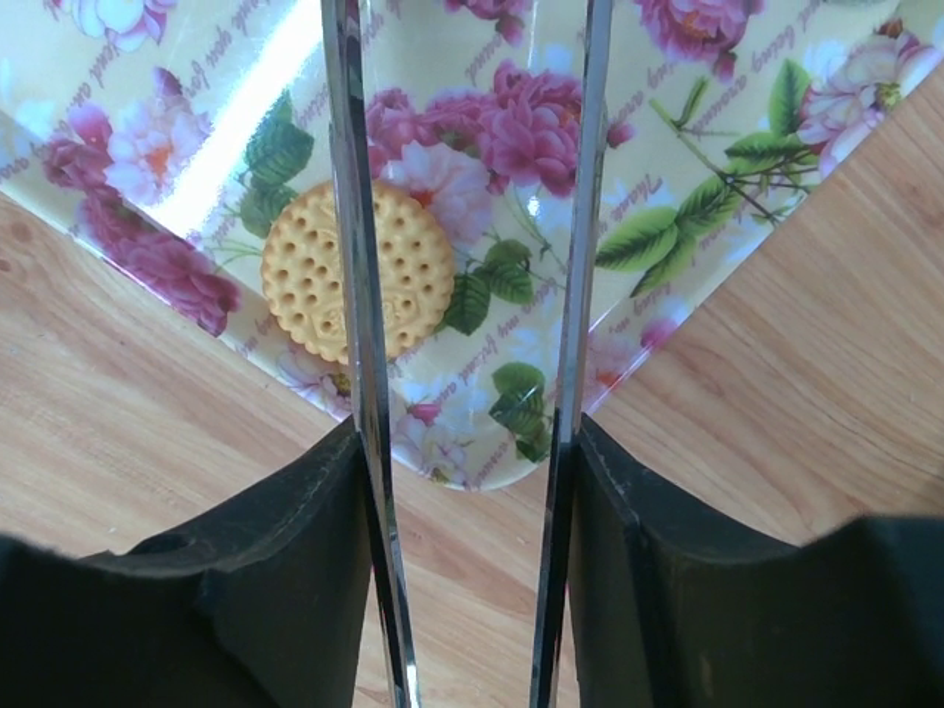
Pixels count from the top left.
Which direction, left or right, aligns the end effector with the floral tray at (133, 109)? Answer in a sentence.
Relative to the end effector, the floral tray at (133, 109) falls on the left.
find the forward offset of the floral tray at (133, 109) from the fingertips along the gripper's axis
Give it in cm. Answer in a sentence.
Measured along the approach axis, the fingertips are short of the floral tray at (133, 109) by 6.0cm.
